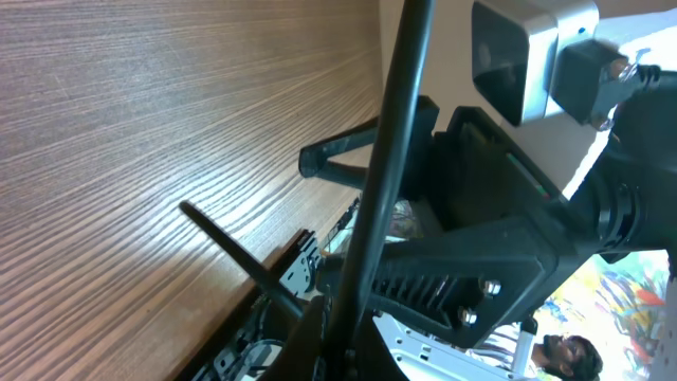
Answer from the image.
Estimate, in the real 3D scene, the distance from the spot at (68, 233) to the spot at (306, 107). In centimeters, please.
34.4
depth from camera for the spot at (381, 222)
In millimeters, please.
71
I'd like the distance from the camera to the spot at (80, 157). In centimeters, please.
25.6
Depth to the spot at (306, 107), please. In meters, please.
0.519
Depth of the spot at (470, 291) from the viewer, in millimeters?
140
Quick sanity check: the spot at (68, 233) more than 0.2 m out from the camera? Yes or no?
yes
